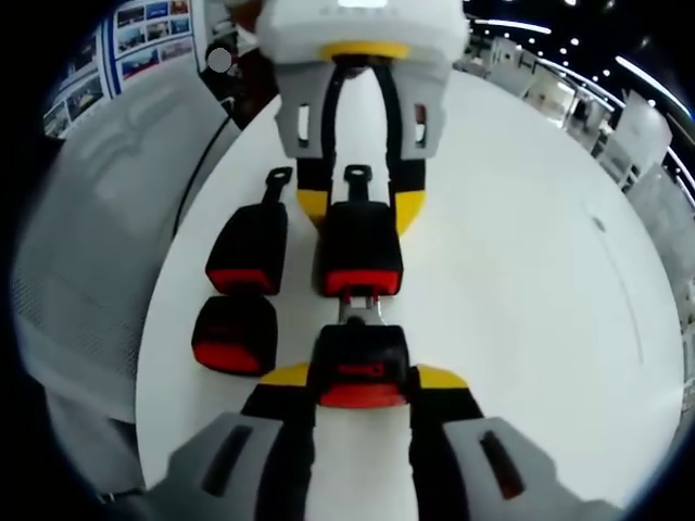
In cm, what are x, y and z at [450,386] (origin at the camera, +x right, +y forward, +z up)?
(3.9, 7.9, -5.0)

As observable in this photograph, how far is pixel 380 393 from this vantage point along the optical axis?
0.102 m

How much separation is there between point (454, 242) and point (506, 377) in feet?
0.390

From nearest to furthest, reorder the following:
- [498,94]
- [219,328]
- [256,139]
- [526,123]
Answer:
[219,328]
[256,139]
[526,123]
[498,94]

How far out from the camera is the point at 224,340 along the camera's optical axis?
109 mm

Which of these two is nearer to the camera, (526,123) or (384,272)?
(384,272)

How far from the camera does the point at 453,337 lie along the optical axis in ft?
0.462

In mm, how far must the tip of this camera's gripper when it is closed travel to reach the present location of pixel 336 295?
52

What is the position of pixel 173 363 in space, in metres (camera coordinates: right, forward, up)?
(-0.139, 0.122, -0.074)

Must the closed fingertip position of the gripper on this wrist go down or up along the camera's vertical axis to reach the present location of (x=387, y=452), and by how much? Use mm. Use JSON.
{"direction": "down", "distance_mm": 48}

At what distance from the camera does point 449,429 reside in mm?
52

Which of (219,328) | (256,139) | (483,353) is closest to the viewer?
(219,328)

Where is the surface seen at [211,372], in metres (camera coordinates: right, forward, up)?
(-0.099, 0.123, -0.074)

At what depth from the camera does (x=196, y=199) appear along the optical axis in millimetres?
219

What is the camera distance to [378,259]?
135 millimetres

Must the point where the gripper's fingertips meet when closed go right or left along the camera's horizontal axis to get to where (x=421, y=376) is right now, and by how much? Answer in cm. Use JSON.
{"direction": "right", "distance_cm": 2.5}

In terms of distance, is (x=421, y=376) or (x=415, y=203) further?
(x=415, y=203)

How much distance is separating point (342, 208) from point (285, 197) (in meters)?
0.082

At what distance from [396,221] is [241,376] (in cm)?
14.9

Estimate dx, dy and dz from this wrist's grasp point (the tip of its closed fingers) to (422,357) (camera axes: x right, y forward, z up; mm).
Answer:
(39, 8, 3)

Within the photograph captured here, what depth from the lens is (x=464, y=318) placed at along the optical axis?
148 millimetres

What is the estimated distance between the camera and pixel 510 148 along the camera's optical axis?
1.032 ft

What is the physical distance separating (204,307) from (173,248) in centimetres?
11.4

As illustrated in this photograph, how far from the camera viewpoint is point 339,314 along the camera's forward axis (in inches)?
5.52

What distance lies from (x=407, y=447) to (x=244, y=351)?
0.111 m

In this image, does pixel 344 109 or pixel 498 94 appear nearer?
pixel 344 109

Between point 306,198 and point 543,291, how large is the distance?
217mm
